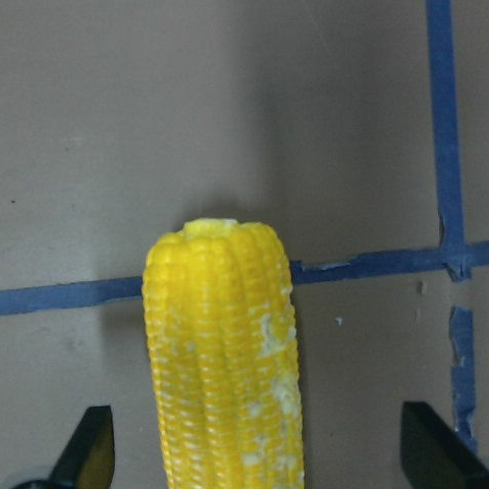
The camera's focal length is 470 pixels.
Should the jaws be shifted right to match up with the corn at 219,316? no
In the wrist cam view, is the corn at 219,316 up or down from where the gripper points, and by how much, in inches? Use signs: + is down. -1.5
